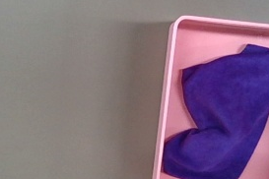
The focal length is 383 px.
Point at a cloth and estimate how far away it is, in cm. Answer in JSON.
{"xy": [222, 117], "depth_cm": 54.5}
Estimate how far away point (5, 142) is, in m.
0.592
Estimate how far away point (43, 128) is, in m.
0.589
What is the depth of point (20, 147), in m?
0.595
